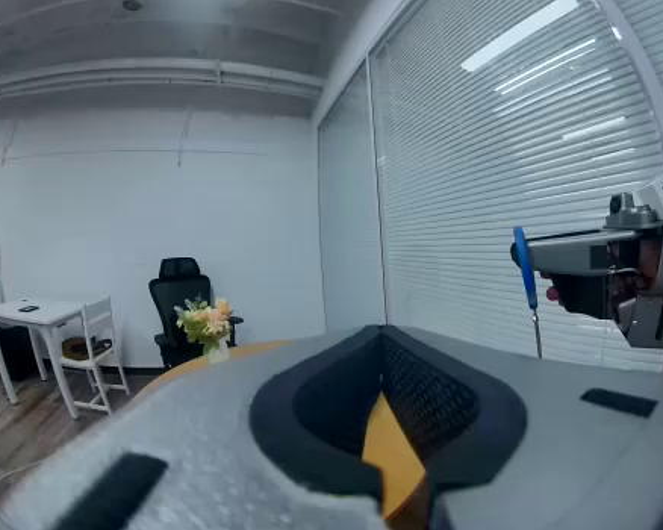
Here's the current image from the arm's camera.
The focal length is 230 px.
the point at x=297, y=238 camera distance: 2.28 m
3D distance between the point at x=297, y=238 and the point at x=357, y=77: 1.53 m
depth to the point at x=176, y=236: 2.01 m
